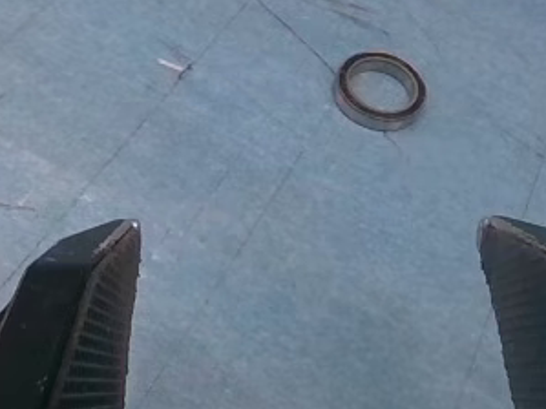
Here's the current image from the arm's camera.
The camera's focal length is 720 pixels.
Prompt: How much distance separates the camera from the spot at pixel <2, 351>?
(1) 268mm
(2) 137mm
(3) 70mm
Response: 3

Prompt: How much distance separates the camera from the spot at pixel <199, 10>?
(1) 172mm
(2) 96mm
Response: 1

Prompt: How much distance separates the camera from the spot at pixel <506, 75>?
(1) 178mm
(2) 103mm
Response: 1

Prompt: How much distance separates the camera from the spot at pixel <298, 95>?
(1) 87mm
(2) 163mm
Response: 2

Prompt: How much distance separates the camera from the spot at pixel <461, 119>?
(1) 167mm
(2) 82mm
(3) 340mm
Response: 1

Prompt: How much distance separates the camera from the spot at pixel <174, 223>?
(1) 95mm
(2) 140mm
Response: 2

